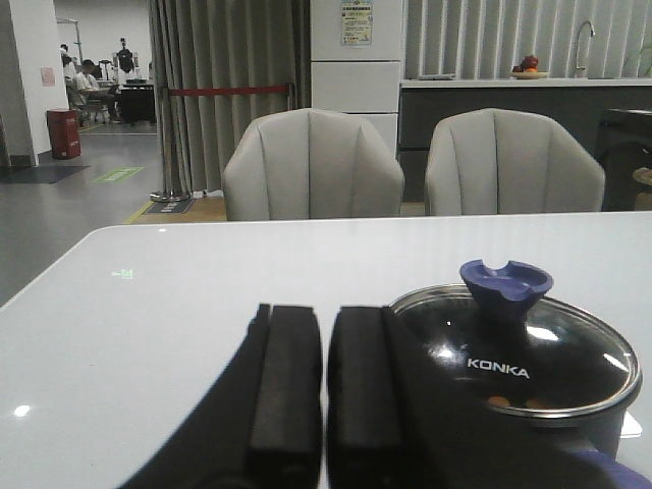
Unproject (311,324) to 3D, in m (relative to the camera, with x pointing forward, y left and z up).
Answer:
(0.104, 0.003, -0.021)

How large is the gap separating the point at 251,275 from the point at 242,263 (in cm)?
5.2

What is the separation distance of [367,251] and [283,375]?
70.6 cm

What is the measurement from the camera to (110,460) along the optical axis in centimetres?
37.0

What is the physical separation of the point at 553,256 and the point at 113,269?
2.142 ft

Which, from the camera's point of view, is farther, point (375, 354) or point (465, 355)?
point (465, 355)

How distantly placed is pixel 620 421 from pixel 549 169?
119.4cm

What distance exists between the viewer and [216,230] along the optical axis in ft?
2.941

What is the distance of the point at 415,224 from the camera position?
916mm

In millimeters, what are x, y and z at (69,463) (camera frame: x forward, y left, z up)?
(368, 188, -176)

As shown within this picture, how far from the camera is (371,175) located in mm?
1360

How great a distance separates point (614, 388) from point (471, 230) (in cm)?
59.3

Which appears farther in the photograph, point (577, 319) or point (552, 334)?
point (577, 319)

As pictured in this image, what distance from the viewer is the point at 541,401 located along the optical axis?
11.22 inches

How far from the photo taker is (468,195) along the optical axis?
1.401 m

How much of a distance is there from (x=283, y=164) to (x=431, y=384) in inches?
52.71

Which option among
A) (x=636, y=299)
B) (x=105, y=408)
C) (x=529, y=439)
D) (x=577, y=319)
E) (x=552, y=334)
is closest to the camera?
(x=529, y=439)

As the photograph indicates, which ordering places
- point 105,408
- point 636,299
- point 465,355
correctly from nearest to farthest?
point 465,355, point 105,408, point 636,299

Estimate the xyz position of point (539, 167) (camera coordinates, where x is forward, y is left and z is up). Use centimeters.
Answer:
(139.3, -58.9, 15.0)

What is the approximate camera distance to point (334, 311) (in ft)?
1.951

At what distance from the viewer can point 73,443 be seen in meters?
0.388

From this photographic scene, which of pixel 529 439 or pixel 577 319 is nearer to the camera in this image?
pixel 529 439

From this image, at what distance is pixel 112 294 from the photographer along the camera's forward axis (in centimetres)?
64.5
